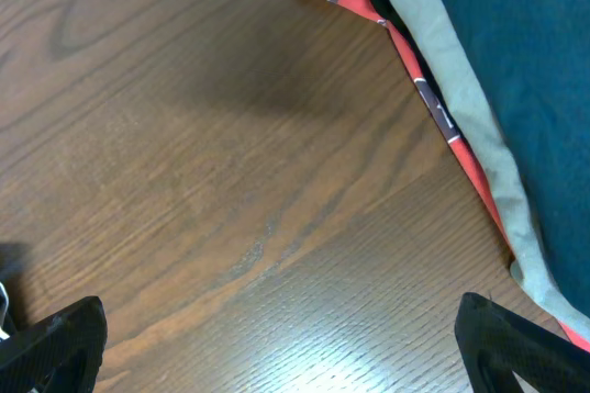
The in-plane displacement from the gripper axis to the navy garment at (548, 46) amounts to 14.5 cm to the right and 6.4 cm up.
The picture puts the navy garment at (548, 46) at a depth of 19.0 cm.
